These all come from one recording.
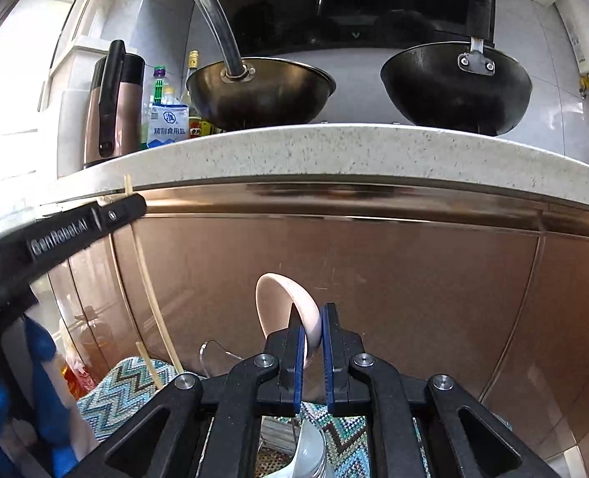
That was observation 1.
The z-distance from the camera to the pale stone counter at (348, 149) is 20.0 cm.
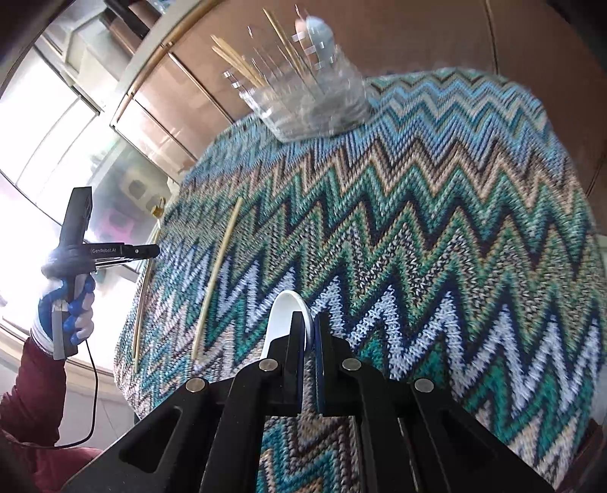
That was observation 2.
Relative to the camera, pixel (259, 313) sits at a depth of 18.6 cm.
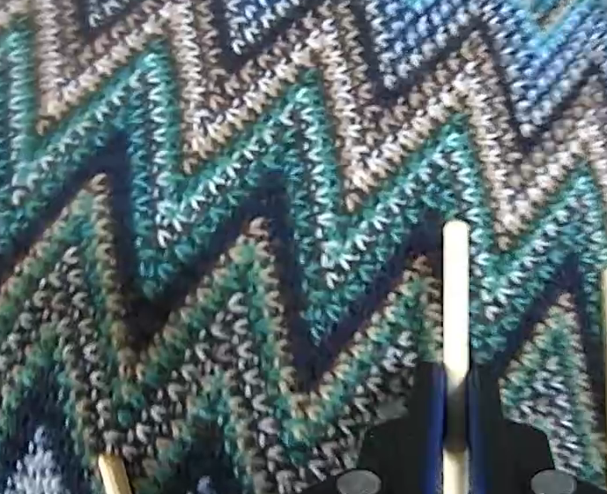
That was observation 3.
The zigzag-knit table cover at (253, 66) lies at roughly 13.5 cm from the camera.
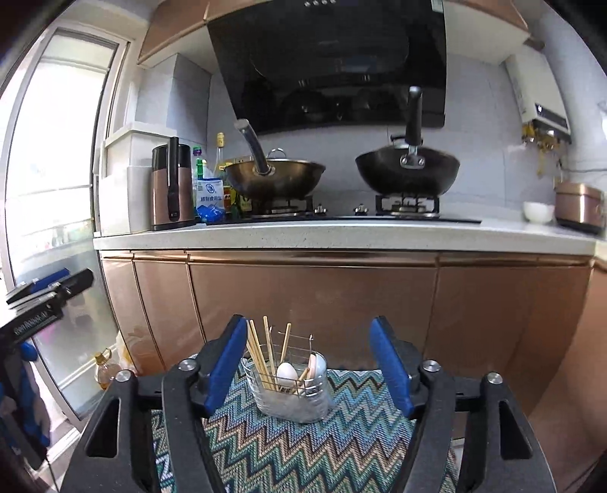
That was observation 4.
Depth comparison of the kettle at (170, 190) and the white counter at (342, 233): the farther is the kettle.
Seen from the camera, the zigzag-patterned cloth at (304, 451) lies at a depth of 29.3 cm.
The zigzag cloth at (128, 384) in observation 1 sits 30.4 cm from the camera.
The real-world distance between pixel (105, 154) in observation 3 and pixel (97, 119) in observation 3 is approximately 0.9 cm.
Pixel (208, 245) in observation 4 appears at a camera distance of 49.8 cm.
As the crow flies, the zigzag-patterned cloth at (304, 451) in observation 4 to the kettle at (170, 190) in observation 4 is 67.9 cm.
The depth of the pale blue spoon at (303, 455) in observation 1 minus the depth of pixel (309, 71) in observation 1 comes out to -28.0 cm.
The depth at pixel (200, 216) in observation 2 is 31.6 cm.
